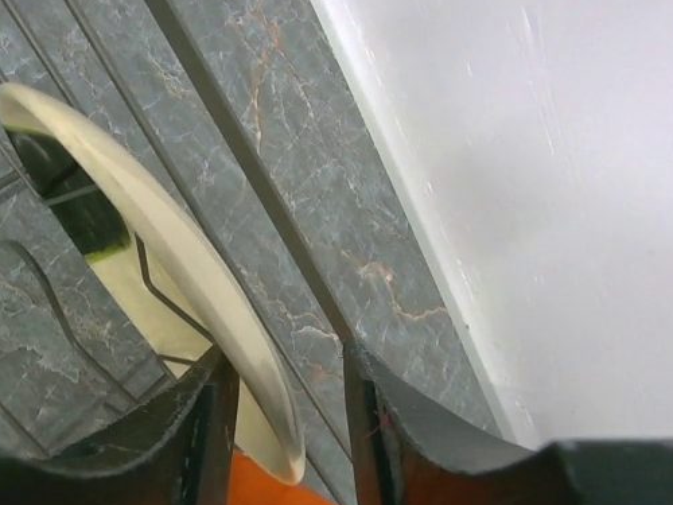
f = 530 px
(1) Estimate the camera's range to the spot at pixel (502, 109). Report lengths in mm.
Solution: Roughly 346 millimetres.
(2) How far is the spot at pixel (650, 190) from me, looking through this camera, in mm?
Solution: The camera is 325 millimetres from the spot at pixel (650, 190).
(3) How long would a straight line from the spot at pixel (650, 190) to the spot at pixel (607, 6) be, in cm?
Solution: 11.0 centimetres
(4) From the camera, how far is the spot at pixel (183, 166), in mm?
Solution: Looks like 272 millimetres.
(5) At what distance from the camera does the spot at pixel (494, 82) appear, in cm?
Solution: Approximately 33.8 centimetres.
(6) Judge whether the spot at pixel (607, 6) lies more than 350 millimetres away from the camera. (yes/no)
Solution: No
